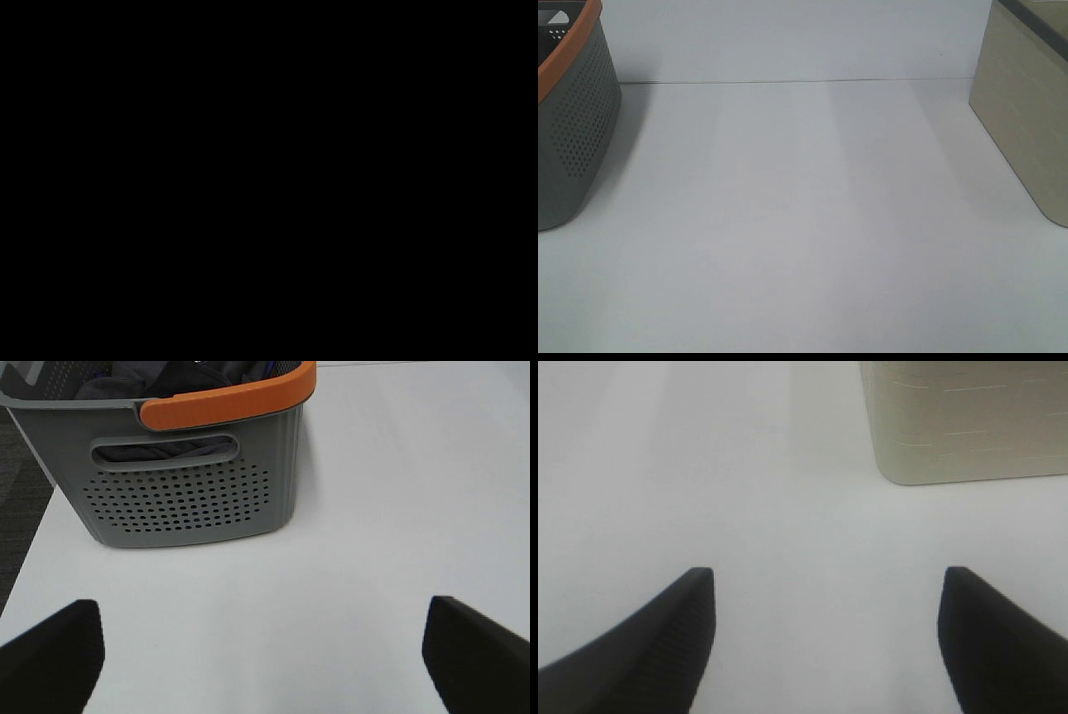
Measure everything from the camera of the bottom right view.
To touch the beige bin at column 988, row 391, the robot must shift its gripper 5.1 inches to the right, 0.5 inches up and 9.8 inches forward.
